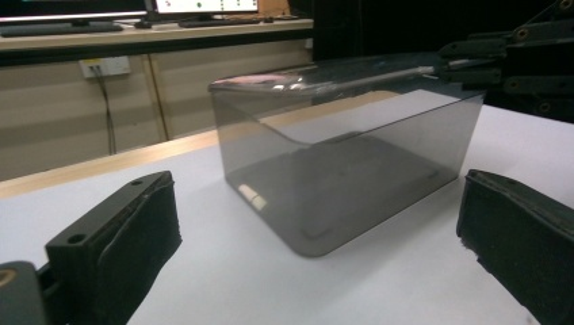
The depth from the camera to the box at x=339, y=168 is 19.5 centimeters.
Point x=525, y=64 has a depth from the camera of 20.3 centimeters.
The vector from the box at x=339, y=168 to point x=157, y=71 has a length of 137.5 centimeters.
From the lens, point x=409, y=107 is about 36.9 centimeters away.
